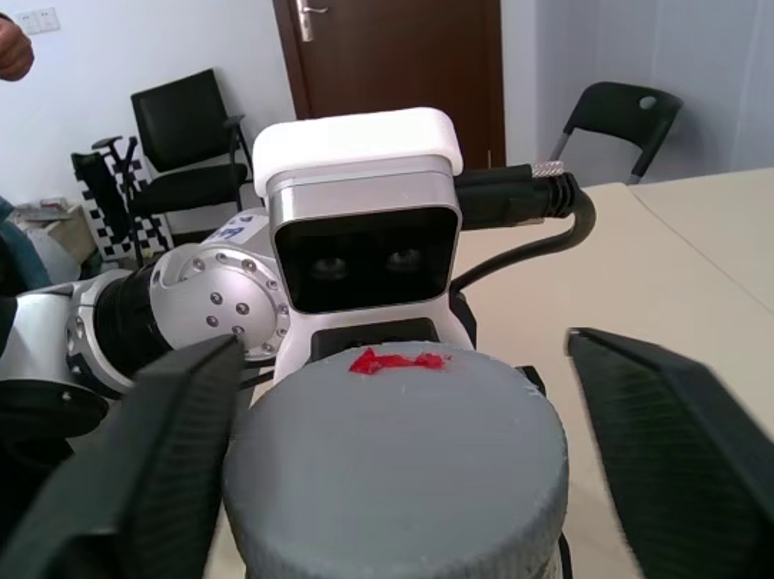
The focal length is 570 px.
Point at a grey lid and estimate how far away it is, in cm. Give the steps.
Pixel: (397, 496)
Opposite edges: (225, 486), (565, 486)
Size in the image = 565 - 225 = 340 px
Physical size ≈ 4.6 cm
Depth = focal length · physical size / size in the image = 570 · 4.6 / 340 = 7.7 cm
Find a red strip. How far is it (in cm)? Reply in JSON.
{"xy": [371, 362], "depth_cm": 10.0}
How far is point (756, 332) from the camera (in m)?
0.41
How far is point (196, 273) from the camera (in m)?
0.24
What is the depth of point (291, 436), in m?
0.09
